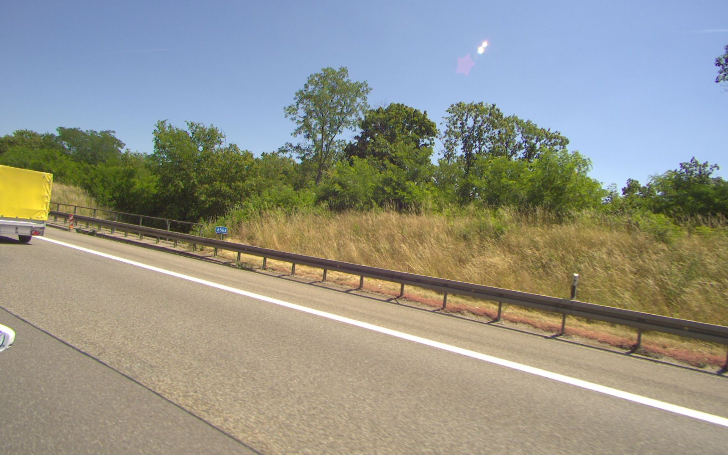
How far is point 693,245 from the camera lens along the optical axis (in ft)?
35.4

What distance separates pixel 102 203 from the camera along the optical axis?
33.9 metres

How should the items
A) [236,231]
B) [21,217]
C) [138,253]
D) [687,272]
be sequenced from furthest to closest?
[236,231]
[138,253]
[21,217]
[687,272]

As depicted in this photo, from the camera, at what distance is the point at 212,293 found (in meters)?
7.94

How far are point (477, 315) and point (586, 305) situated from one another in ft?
9.91

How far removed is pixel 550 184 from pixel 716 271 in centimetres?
636

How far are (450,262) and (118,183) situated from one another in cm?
3528

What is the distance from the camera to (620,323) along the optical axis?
746 cm

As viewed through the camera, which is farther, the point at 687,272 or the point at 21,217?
the point at 21,217

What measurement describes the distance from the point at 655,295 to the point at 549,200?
5588 millimetres

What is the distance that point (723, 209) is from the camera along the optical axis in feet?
59.2

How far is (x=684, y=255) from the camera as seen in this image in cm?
1036

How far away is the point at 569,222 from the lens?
14.2 metres

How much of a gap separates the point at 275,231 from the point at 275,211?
1.65m

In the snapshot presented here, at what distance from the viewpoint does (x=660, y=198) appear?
71.6ft

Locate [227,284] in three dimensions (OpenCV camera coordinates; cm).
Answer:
(-348, 113, 941)

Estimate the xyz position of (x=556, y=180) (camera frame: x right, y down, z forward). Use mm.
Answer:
(7816, -2265, 15298)

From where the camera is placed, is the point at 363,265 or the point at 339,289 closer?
the point at 339,289

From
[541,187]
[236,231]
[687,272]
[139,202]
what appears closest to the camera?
[687,272]

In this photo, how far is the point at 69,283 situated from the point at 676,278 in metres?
13.6

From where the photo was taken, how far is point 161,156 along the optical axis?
111 feet

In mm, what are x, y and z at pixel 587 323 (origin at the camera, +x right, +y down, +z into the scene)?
(5428, 2024, 9145)

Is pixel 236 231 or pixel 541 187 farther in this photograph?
pixel 236 231
